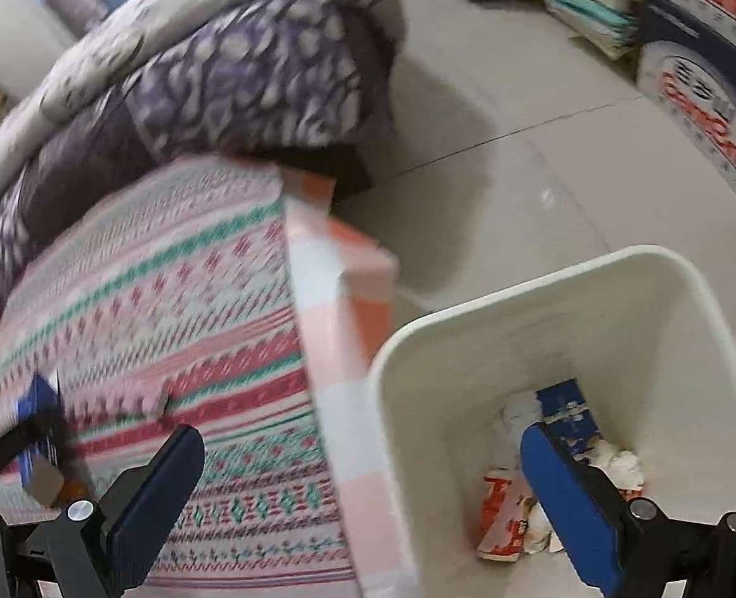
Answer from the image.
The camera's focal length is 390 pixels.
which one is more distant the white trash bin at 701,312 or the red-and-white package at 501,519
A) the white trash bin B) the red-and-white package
B
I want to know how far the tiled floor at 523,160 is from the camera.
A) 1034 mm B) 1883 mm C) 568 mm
C
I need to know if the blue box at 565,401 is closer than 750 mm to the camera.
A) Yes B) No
A
